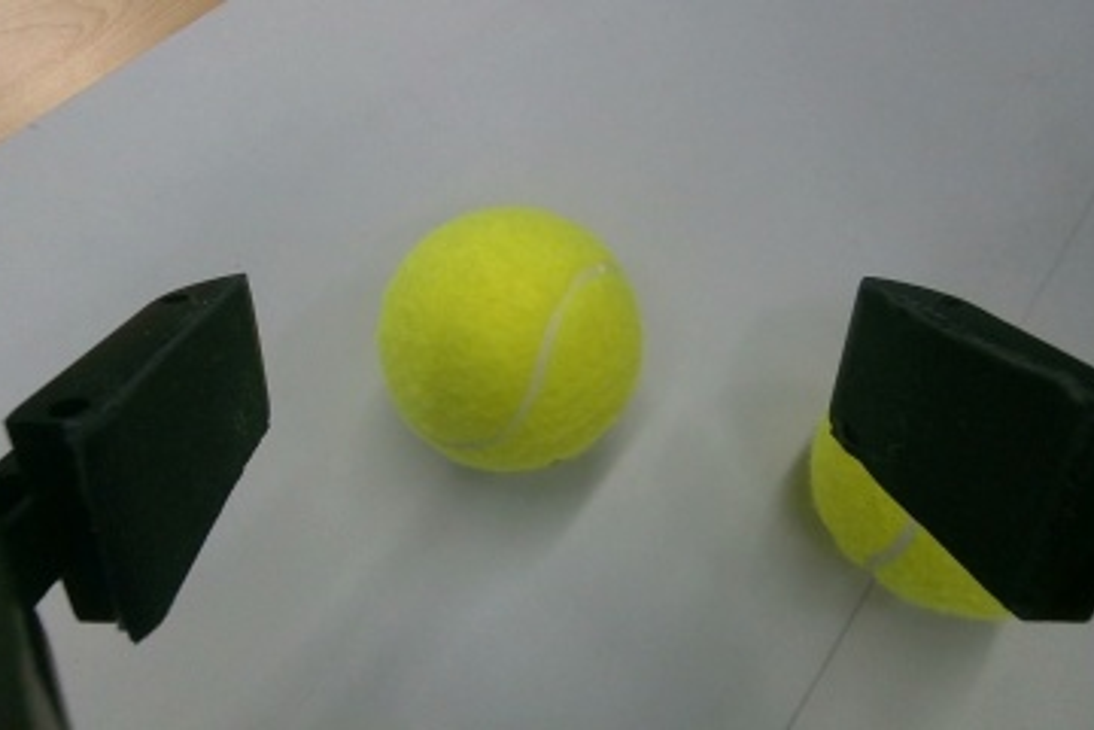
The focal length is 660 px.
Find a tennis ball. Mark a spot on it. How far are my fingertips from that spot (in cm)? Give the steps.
Where the fingertips would meet: at (536, 336), depth ≈ 10.8 cm
Tennis ball: at (509, 326), depth ≈ 13.8 cm
Forward = object depth - fingertip depth = 13.8 - 10.8 = 3.0 cm
Right of the fingertips ≈ -0.4 cm
Down from the fingertips ≈ -0.3 cm
Distance = √(forward² + right² + down²) = √(3.0² + (-0.4)² + (-0.3)²) = 3.0 cm
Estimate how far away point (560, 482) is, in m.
0.188
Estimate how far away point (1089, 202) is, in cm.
24.6
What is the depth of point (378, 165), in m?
0.227
